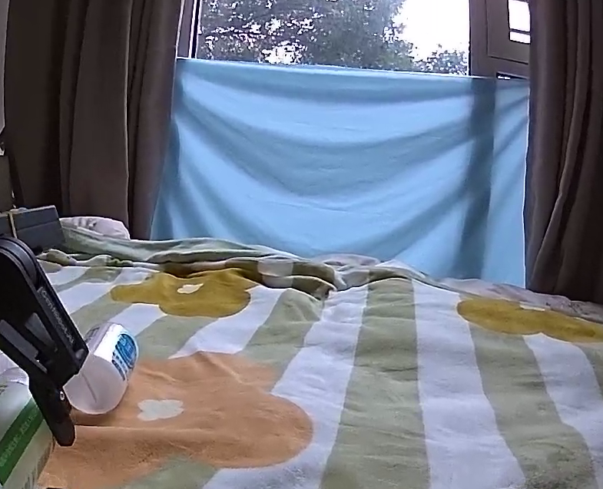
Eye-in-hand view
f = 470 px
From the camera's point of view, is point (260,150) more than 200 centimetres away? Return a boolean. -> false
